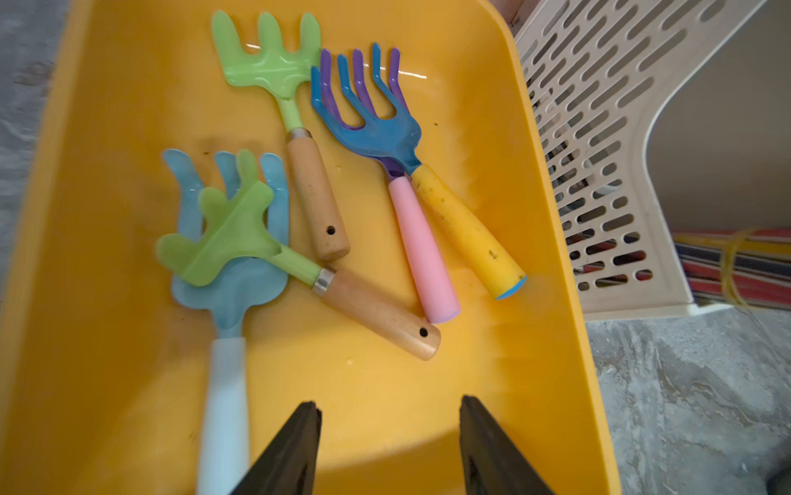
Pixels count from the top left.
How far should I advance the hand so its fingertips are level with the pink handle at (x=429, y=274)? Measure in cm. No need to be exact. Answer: 10
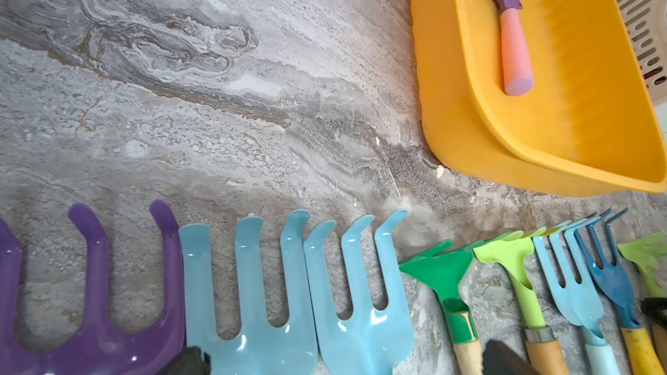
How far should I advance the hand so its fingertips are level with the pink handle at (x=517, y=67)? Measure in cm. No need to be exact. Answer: 24
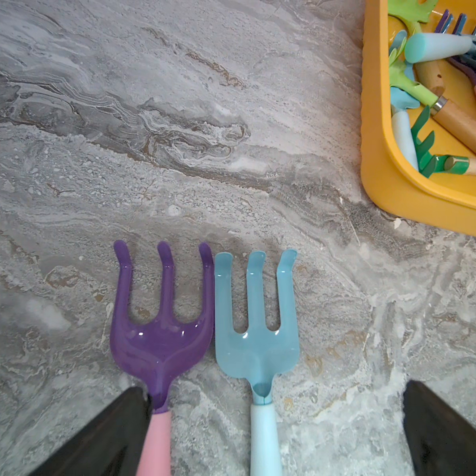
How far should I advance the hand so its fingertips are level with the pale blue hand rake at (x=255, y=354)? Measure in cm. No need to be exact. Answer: 8
